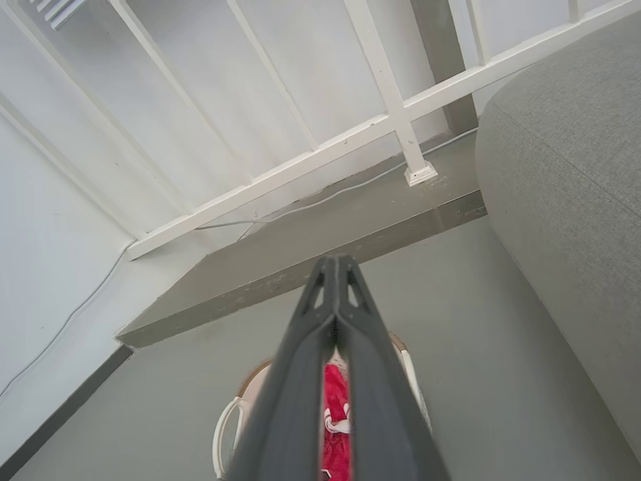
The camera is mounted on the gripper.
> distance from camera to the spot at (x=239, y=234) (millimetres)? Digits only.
1159
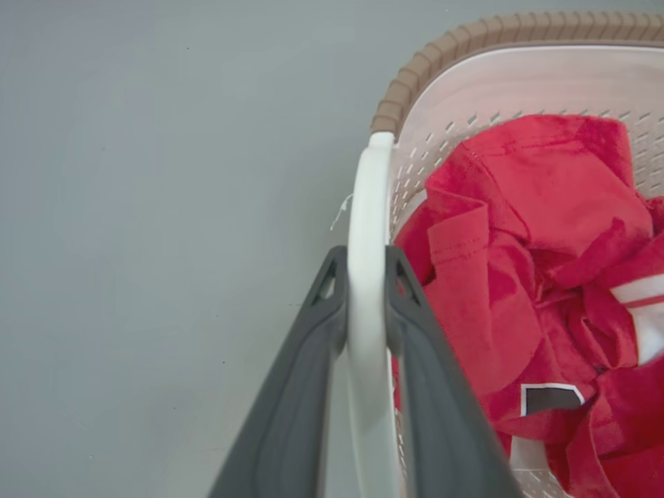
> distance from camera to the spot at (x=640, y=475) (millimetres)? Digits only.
144
